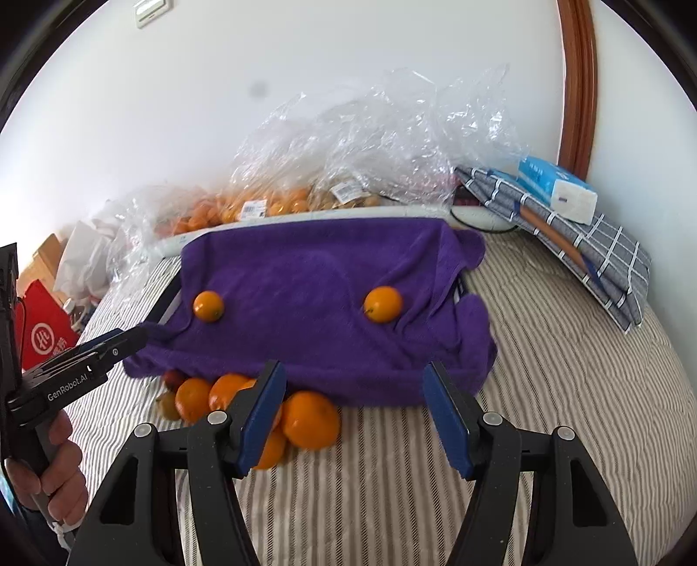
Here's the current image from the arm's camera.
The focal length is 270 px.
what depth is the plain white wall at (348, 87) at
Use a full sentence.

The plain white wall at (348, 87) lies at roughly 347mm from the camera.

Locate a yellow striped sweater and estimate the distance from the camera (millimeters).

This photo doesn't show any yellow striped sweater.

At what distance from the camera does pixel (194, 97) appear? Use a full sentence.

The camera is separated from pixel (194, 97) by 326mm.

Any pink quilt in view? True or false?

false

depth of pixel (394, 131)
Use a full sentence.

From where the picture was taken, pixel (394, 131) is about 339mm away.

